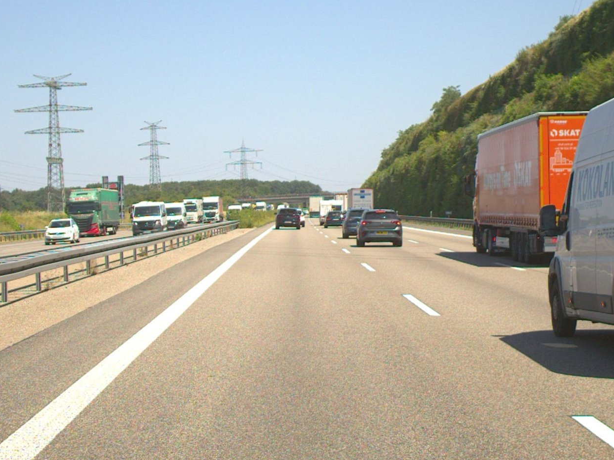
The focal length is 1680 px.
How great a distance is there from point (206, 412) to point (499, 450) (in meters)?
2.82

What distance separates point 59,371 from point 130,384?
1248mm

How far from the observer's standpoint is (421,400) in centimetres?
1363

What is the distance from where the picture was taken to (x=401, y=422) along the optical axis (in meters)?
12.1

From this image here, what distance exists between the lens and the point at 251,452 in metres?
10.6

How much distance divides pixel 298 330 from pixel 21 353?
14.5ft

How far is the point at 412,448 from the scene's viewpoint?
1089 centimetres

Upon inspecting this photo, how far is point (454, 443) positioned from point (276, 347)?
7694 millimetres

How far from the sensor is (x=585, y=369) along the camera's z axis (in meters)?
16.1

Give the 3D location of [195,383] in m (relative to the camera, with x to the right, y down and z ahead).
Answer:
(-0.98, 1.34, 14.79)

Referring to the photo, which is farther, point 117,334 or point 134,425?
point 117,334

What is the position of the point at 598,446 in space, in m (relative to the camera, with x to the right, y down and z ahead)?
(1.90, 1.40, 10.96)

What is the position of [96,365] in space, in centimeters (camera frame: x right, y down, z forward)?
(-205, 131, 1636)

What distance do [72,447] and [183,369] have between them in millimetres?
5208

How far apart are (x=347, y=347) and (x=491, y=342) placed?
69.5 inches

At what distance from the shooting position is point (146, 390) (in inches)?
557

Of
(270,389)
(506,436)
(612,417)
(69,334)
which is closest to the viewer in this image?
(506,436)

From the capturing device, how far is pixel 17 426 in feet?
38.7

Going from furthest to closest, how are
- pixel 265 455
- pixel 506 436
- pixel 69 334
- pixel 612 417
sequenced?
1. pixel 69 334
2. pixel 612 417
3. pixel 506 436
4. pixel 265 455

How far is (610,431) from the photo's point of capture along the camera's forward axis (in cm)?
1164

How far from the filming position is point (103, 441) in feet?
36.2

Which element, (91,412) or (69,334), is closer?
(91,412)

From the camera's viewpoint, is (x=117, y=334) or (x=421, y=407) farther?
(x=117, y=334)
